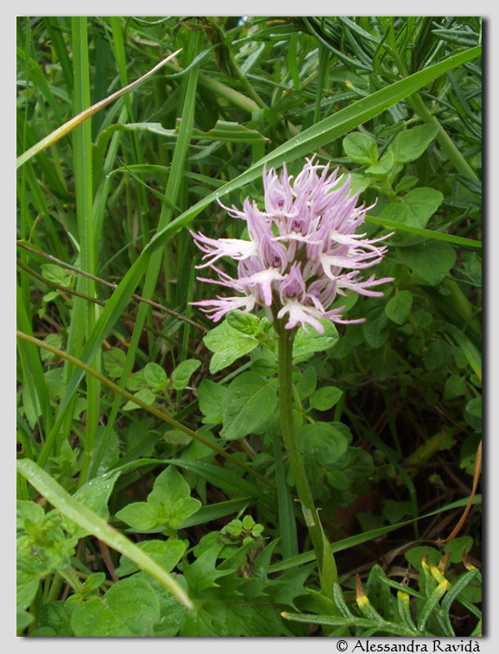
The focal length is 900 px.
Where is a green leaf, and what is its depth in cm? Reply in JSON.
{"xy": [97, 526], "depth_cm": 20.7}
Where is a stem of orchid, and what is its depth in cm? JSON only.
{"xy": [291, 439], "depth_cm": 23.1}
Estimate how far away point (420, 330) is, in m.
0.295
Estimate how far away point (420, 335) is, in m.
0.296
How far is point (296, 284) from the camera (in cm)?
20.6
